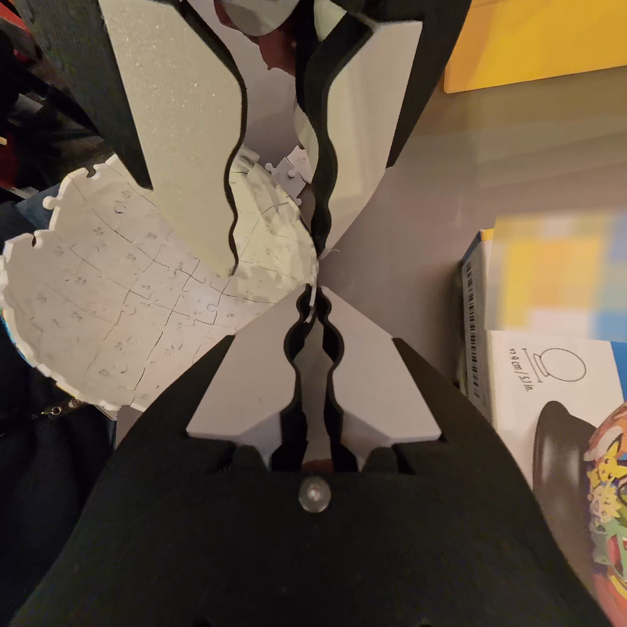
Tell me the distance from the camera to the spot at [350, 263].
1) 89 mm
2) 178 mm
2
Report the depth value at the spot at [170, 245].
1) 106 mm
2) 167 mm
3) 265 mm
2
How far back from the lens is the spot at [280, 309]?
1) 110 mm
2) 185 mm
1
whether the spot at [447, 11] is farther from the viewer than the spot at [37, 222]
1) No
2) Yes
1
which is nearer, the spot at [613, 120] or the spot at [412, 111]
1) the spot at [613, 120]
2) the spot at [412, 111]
2
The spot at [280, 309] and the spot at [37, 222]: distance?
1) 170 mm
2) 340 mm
2
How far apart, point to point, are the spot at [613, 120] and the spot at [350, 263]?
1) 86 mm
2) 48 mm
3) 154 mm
3
